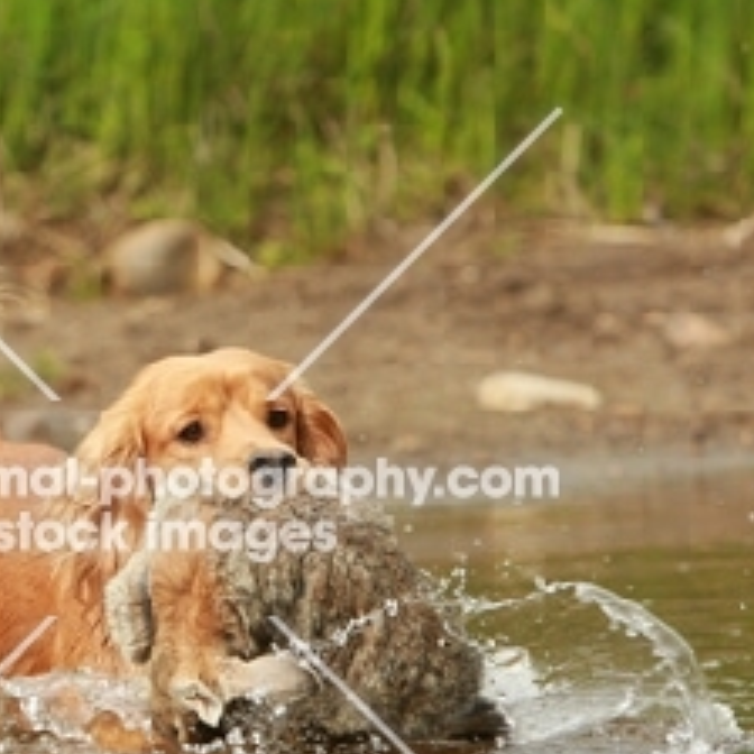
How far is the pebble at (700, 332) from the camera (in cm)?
1142.2
